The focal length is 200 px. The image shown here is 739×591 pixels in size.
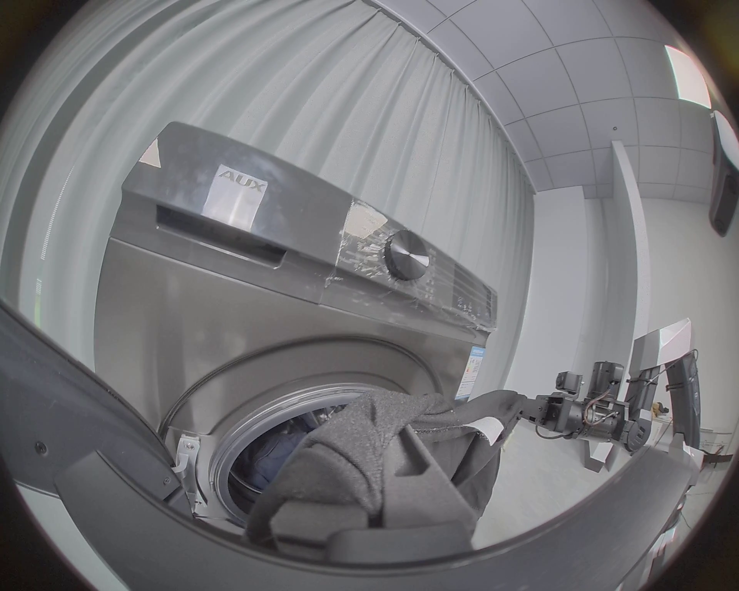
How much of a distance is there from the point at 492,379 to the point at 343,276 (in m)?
2.17

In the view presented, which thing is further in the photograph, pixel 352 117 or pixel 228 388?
pixel 352 117

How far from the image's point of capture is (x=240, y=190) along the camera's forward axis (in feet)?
0.46

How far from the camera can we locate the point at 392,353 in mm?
256

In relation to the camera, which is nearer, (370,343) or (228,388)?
(228,388)

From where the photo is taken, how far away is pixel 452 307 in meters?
0.28

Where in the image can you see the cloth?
(362,439)

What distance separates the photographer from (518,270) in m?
1.79

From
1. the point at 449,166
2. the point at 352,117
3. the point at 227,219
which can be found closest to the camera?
the point at 227,219

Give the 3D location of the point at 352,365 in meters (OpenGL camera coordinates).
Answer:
(-0.020, -0.085, -0.230)

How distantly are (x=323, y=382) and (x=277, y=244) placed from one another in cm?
15.7

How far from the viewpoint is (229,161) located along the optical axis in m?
0.13

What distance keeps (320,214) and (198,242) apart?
0.364ft

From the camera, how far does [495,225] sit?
142.8 centimetres

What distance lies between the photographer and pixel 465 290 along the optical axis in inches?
12.24

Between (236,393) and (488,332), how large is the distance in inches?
16.63

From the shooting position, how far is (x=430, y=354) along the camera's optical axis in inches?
11.11

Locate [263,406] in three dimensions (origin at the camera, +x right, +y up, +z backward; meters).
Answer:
(-0.111, -0.117, -0.178)
